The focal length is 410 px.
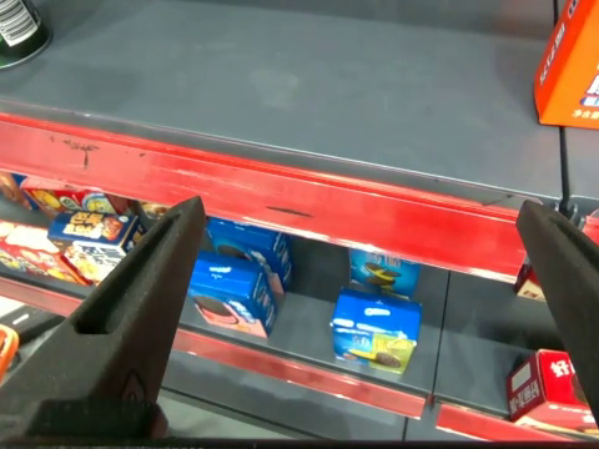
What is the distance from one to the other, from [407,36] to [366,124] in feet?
0.302

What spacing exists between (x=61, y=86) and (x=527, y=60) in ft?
1.012

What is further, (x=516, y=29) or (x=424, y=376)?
(x=424, y=376)

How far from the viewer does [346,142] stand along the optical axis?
0.228 meters

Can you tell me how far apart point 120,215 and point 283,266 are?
0.276 meters

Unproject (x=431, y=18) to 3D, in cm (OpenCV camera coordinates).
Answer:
(9.6, -15.1, 28.9)

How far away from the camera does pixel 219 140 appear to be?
0.792 ft

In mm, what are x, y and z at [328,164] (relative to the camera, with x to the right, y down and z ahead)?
(16, -33, 224)

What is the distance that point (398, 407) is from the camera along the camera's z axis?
0.592 m

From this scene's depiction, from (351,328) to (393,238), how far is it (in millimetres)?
298

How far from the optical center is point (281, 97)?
0.255 meters

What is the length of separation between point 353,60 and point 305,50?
0.118 feet

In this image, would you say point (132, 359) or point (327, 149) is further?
point (327, 149)

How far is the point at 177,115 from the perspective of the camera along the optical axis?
256 millimetres

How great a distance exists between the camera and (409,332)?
18.79 inches

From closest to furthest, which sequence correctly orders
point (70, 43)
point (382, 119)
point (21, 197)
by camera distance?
point (382, 119) < point (70, 43) < point (21, 197)

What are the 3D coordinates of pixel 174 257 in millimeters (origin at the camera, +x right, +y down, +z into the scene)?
(-29, 8, 99)

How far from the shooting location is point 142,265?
0.093m

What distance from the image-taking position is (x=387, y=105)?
24.1 cm

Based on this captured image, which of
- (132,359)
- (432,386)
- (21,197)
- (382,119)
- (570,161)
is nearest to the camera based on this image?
(132,359)

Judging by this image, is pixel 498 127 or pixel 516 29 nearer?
pixel 498 127

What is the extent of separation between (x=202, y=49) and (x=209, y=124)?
0.080 metres

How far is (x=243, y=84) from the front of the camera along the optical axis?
10.52 inches
